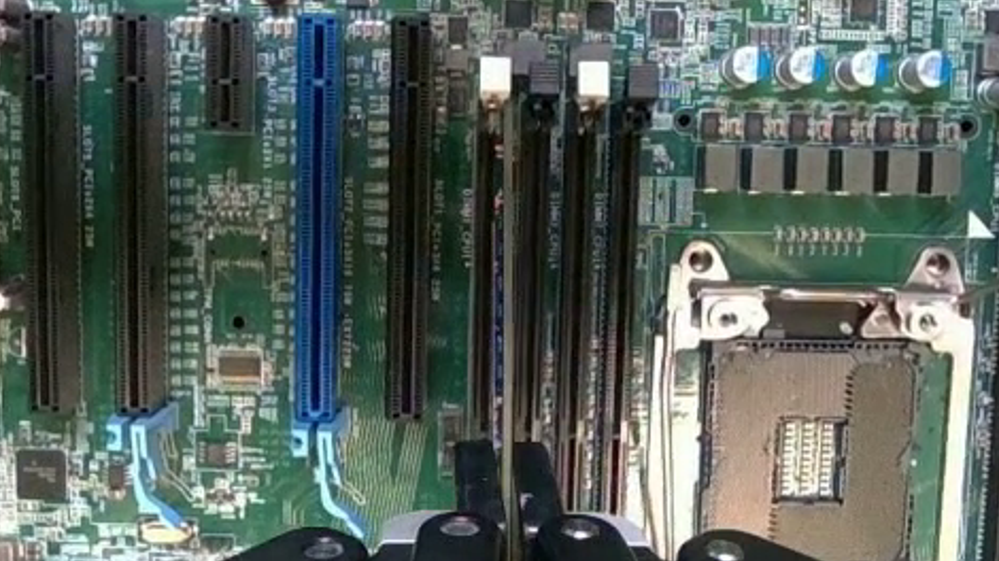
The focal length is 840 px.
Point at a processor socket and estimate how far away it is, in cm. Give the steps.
Location: (810, 434)
Endpoints: (651, 412), (968, 428)
Size in pixels = √((968 - 651)² + (428 - 412)²) = 317 px
Actual size ≈ 7.6 cm
Depth = focal length × actual size / size in pixels = 840 × 7.6 / 317 = 20.1 cm
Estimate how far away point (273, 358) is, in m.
0.197
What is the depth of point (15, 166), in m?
0.192
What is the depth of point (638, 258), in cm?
19.5
